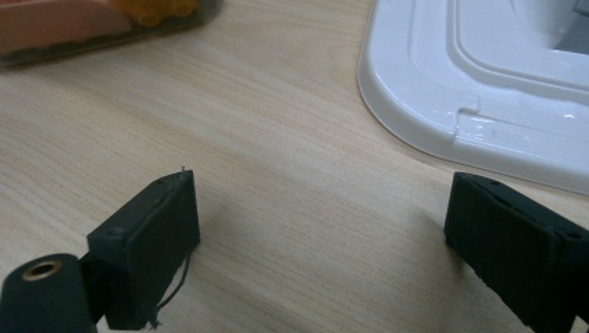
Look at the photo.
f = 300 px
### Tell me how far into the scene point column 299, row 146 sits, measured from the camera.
From where the picture was taken, point column 299, row 146 is about 11.8 cm away.

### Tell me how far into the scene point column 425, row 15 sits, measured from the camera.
From where the picture was taken, point column 425, row 15 is about 14.1 cm away.

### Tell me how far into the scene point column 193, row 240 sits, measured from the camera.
From where the picture was taken, point column 193, row 240 is about 9.2 cm away.

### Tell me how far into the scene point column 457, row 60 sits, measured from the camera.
From where the picture was taken, point column 457, row 60 is about 12.7 cm away.

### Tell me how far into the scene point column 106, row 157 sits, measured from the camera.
From where the picture was taken, point column 106, row 157 is about 11.6 cm away.

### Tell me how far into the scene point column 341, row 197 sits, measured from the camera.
From where the picture was taken, point column 341, row 197 is about 10.7 cm away.

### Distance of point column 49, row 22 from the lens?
Point column 49, row 22 lies at roughly 12.3 cm from the camera.

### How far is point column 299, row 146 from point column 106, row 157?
A straight line from point column 299, row 146 to point column 106, row 157 would be 7.5 cm long.

